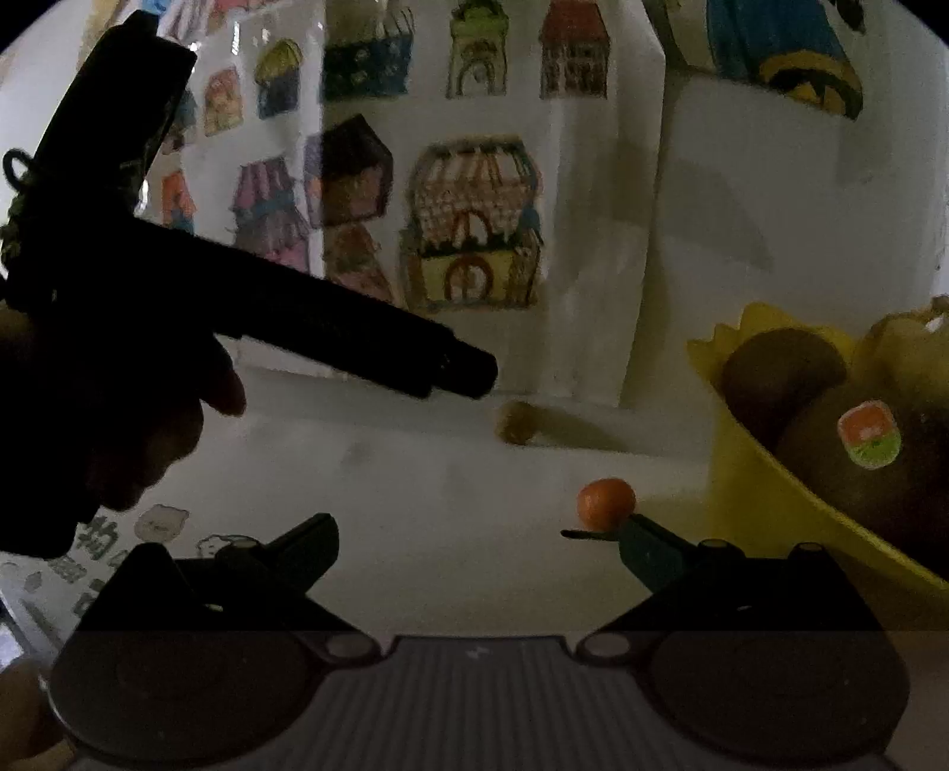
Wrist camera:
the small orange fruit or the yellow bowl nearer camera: the yellow bowl
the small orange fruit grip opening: 2.9 cm
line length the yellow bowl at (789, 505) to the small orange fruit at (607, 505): 10.7 cm
